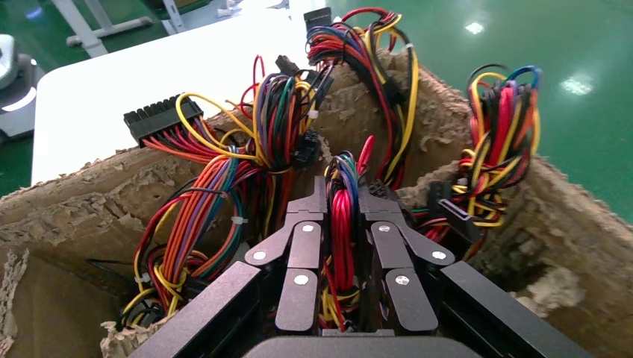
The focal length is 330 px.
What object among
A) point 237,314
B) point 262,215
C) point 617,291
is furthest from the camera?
point 262,215

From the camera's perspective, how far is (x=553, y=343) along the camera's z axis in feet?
0.226

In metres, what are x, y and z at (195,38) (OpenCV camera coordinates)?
(-0.293, -0.343, 0.767)

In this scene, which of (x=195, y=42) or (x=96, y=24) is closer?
(x=195, y=42)

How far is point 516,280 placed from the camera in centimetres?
20.0

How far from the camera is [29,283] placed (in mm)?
184

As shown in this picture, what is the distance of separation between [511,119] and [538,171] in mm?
47

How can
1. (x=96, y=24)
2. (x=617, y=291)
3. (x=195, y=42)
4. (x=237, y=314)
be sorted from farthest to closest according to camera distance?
(x=96, y=24), (x=195, y=42), (x=617, y=291), (x=237, y=314)

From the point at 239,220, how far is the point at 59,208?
105 mm

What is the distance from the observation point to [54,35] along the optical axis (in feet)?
6.554

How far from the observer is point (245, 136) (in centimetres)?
21.5

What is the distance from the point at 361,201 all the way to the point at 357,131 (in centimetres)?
13.6

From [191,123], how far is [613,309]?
0.809 ft

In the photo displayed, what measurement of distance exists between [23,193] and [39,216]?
0.015 meters

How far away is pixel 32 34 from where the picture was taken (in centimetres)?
201.7

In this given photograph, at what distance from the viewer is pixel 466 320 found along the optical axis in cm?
8.6

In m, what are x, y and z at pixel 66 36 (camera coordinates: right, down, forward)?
(-1.529, -0.887, 1.957)

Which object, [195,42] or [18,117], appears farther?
[18,117]

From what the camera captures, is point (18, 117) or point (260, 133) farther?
point (18, 117)

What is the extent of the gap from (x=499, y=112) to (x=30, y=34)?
9.191 ft

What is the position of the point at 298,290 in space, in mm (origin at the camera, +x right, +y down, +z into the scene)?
(-5, 28, 84)

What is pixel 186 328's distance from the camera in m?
0.074

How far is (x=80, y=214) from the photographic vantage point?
199 millimetres
